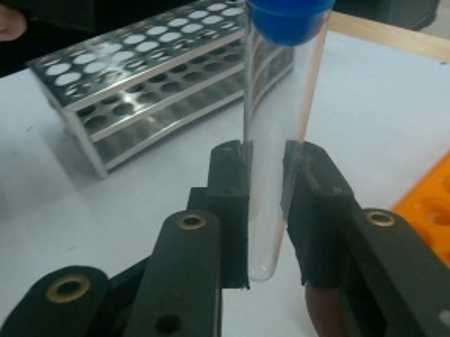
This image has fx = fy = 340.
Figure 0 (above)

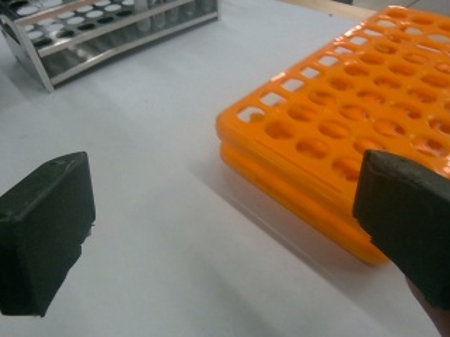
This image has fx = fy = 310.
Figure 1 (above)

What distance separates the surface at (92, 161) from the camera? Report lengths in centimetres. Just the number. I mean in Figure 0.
27.4
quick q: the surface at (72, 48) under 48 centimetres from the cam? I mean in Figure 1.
yes
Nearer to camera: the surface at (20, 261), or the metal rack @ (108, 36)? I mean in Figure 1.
surface at (20, 261)
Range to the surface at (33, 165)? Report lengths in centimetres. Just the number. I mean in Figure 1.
23.2
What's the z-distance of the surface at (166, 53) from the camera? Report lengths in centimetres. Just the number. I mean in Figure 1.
35.1
